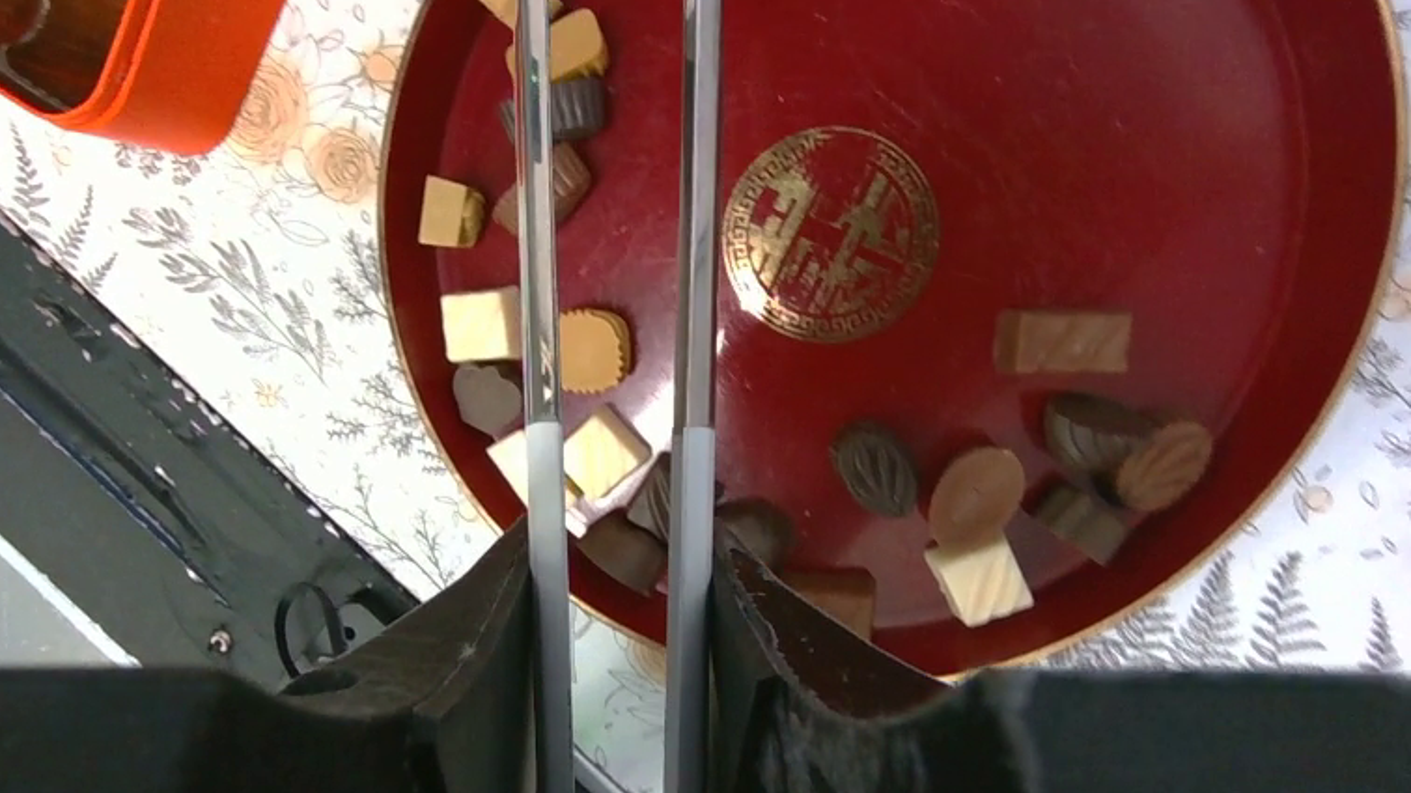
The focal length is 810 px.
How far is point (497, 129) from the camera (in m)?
0.28
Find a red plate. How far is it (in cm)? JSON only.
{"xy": [1135, 148], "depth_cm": 24.8}
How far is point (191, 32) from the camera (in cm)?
26.5
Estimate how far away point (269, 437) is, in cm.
32.9
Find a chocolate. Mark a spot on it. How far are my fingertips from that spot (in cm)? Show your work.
Where the fingertips would meet: pixel (622, 536), depth ≈ 14.9 cm
Chocolate: pixel (482, 325), depth ≈ 28.3 cm
Forward = object depth - fingertip depth = 28.3 - 14.9 = 13.4 cm
Right of the fingertips ≈ -5.0 cm
Down from the fingertips ≈ -5.7 cm
Total distance = sqrt(forward^2 + right^2 + down^2) = sqrt(13.4^2 + (-5.0)^2 + (-5.7)^2) = 15.4 cm
